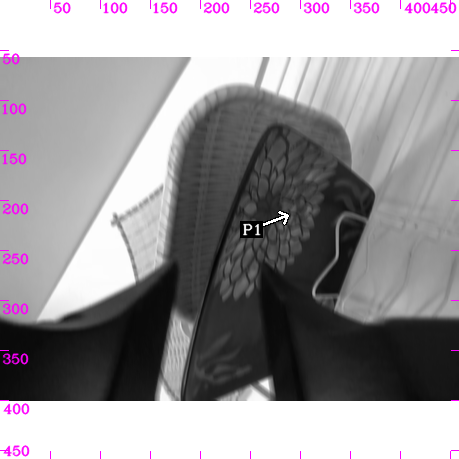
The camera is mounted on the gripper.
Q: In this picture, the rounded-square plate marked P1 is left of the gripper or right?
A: Looks like right.
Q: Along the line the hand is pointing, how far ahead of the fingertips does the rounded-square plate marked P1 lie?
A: Roughly 6.7 cm ahead of the tips.
